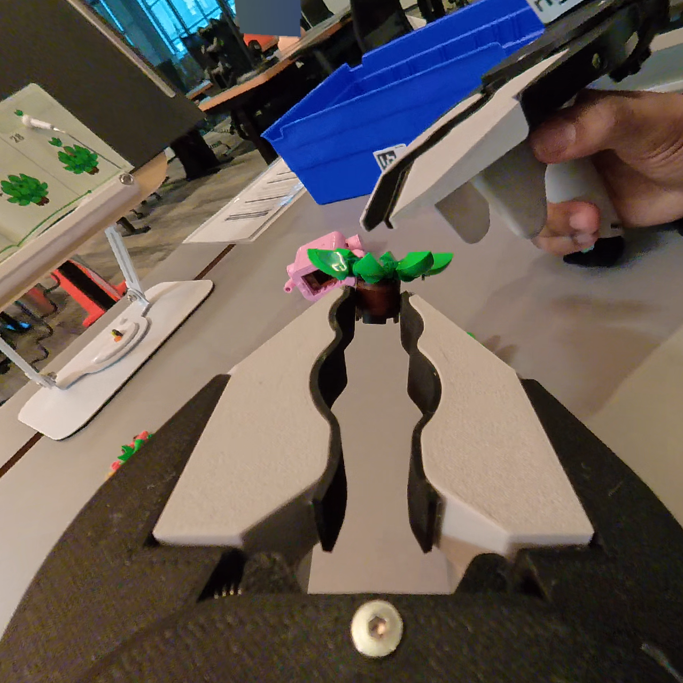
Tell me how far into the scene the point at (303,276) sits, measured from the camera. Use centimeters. About 37.2 centimeters from the camera.
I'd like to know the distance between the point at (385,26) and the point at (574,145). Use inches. 94.0 inches or so.
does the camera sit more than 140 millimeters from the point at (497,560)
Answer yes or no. no
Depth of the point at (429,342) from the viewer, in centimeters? Estimated at 10.5 centimeters.
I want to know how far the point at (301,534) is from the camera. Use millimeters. I'd say 70 millimeters.
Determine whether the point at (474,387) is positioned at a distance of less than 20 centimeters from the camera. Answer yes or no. yes
